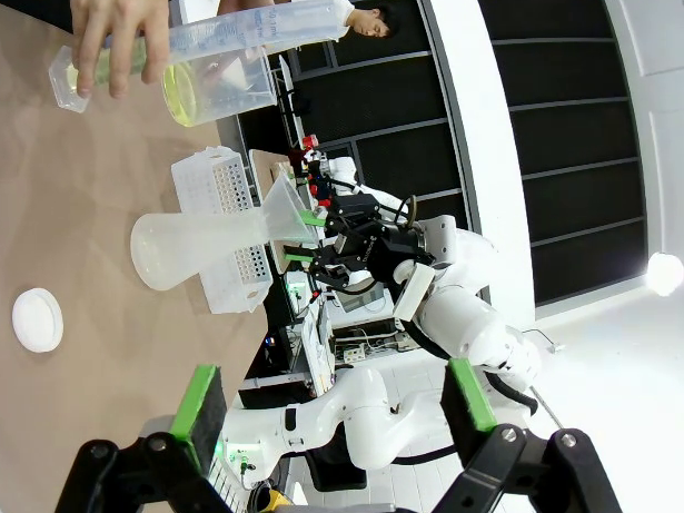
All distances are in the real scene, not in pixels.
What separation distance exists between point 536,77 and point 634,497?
449.5cm

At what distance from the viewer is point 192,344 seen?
1.875ft

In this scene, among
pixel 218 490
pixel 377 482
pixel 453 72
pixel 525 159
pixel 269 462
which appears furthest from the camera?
pixel 525 159

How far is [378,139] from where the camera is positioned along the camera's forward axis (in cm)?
424.0

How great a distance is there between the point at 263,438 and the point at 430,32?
14.036 feet

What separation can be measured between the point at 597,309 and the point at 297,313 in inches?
183.52

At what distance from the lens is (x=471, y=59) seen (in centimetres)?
382.2

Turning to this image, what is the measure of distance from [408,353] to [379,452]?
434.9 cm

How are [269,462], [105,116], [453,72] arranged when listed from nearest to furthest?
[105,116] < [269,462] < [453,72]

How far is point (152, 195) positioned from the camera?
0.540 m

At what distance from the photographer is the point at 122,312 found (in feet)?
1.348

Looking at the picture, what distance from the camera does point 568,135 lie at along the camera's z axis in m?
4.291

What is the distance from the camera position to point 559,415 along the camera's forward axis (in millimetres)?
3390

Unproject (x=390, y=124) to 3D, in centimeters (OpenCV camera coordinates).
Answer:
(53.3, -143.5, 418.8)

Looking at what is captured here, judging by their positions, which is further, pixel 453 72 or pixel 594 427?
pixel 453 72

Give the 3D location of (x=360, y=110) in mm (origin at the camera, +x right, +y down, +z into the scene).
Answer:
(206, -1564, 4130)

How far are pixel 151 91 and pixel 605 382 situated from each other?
4.663 meters

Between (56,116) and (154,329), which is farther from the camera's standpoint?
(154,329)

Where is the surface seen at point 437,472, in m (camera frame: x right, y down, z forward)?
(0.815, 1.820, 3.002)

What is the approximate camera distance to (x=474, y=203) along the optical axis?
14.220ft

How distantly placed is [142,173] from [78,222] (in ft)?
0.609

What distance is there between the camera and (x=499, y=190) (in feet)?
14.003

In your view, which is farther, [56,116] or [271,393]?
[271,393]
